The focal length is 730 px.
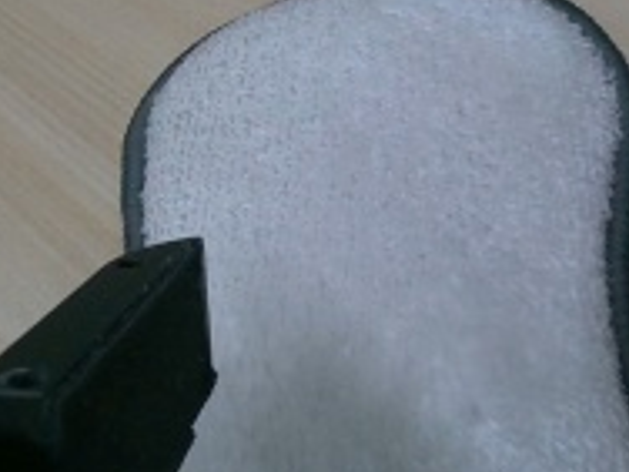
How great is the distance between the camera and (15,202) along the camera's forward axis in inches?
6.50

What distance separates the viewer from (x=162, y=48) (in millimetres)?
174

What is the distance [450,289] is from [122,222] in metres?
0.07

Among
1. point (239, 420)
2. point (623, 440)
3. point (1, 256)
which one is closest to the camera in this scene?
point (623, 440)

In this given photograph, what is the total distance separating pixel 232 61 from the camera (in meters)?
0.16

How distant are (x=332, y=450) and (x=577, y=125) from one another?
0.08 metres

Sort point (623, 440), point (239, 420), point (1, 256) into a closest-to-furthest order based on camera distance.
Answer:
1. point (623, 440)
2. point (239, 420)
3. point (1, 256)

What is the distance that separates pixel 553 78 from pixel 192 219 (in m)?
0.08

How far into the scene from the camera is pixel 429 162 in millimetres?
142

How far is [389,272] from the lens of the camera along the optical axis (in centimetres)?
13.3

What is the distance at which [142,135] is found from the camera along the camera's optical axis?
0.524 ft

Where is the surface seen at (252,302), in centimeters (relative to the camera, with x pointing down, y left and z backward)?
(1.2, 1.1, -13.9)

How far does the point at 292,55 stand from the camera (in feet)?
0.52

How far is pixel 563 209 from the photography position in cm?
13.2

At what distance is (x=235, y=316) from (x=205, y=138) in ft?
0.13

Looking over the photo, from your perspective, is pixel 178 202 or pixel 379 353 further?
pixel 178 202

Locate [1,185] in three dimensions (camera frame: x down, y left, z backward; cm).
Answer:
(-1.1, 6.6, -16.8)

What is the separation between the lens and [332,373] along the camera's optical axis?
0.13 metres

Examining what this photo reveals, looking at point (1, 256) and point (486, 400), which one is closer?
point (486, 400)

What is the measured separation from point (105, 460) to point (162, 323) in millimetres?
17

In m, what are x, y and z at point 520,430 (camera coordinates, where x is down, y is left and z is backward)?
(0.032, -0.033, -0.115)

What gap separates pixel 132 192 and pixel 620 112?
0.10 meters
